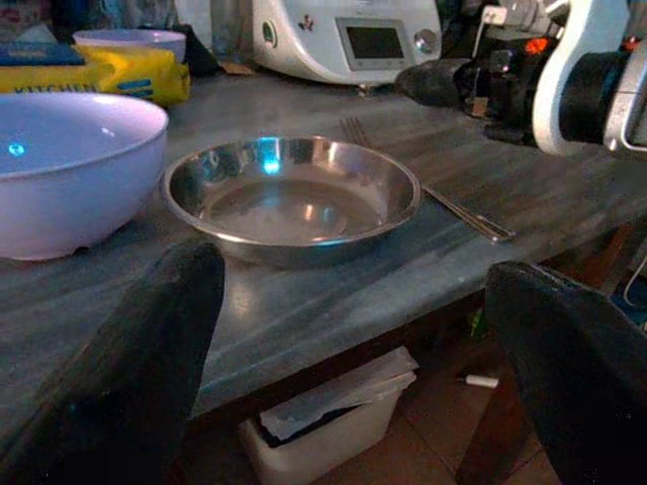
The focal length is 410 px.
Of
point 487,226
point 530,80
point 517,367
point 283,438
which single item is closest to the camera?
point 517,367

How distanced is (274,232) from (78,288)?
0.109 metres

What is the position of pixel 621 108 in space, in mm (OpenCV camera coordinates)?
(142, -65, 195)

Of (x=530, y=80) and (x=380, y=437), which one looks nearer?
(x=530, y=80)

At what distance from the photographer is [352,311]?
0.206 meters

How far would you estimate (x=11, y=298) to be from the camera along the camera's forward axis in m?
0.196

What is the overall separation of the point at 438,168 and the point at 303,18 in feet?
1.069

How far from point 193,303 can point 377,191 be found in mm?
231

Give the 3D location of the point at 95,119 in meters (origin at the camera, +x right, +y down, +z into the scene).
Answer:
(-0.149, -0.080, 0.262)

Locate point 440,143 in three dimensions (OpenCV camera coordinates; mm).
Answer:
(118, -103, 424)

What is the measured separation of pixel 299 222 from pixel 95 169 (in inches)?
4.82

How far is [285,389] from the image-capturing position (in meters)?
0.186

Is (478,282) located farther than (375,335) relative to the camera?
Yes

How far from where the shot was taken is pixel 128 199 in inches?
7.81

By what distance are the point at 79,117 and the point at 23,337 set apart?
15.0 centimetres

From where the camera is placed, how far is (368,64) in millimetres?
580

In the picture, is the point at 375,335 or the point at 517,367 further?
the point at 375,335

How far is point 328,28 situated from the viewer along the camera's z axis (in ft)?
1.843

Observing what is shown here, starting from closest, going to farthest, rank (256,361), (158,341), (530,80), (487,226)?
1. (158,341)
2. (256,361)
3. (530,80)
4. (487,226)

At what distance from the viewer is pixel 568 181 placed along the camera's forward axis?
0.365 m

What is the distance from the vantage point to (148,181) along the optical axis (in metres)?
0.207

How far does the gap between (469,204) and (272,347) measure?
0.648 ft

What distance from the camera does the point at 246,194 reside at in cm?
27.8
